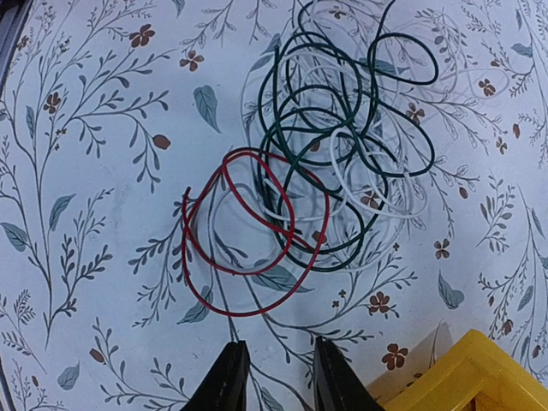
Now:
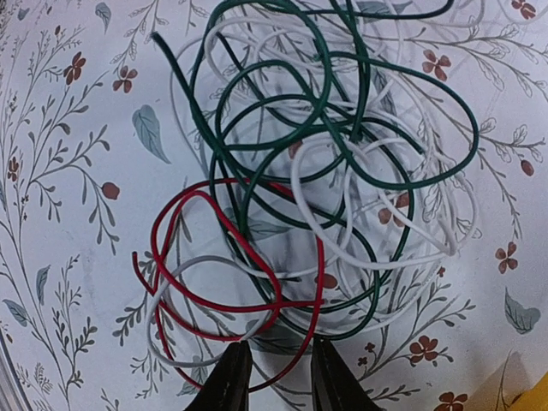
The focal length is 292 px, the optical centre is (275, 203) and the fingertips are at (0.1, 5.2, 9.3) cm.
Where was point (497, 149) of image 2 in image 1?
[444, 176]
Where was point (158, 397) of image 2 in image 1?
[157, 325]
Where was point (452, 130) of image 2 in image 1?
[416, 157]
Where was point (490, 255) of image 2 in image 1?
[430, 244]
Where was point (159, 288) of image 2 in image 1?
[190, 224]
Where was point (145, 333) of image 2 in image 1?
[162, 263]
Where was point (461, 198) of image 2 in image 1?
[415, 201]
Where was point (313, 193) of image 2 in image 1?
[321, 176]
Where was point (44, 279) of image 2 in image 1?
[63, 206]
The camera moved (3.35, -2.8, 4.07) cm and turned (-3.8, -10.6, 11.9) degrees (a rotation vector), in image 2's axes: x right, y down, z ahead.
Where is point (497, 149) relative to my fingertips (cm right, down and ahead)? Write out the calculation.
In image 1: (444, 176)
Lens distortion: noticeable, but triangulation still works here
With the camera's turn undone = (444, 176) rotated by (3.8, 10.6, -11.9) degrees = (515, 105)
Shift in y = 105 - 149 = -44 px
Pixels from centre = 105 - 203 = -98 px
Depth = (focal length * move down - pixels from centre * move ahead) / shift = (292 * (-2.8) - (-98) * 4.07) / (-44) = (-817.6 - (-398.86)) / (-44) = -418.74 / (-44) = 9.5 cm
Right of the camera ~ 9.2 cm
Down from the camera ~ -2.2 cm
From the fingertips = (right, down, depth) - fingertips = (9.2, -2.2, 9.5) - (0.1, 5.2, 9.3) = (9.1, -7.4, 0.2) cm
Is that point where the fingertips would close? no
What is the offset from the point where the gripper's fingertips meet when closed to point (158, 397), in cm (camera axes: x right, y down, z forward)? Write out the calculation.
In image 1: (157, 325)
Lens distortion: too large to triangulate
Estimated depth ~ 11.1 cm
Right of the camera ~ -5.6 cm
Down from the camera ~ 9.3 cm
From the fingertips = (right, down, depth) - fingertips = (-5.6, 9.3, 11.1) - (0.1, 5.2, 9.3) = (-5.7, 4.1, 1.8) cm
Is that point where the fingertips would close? no
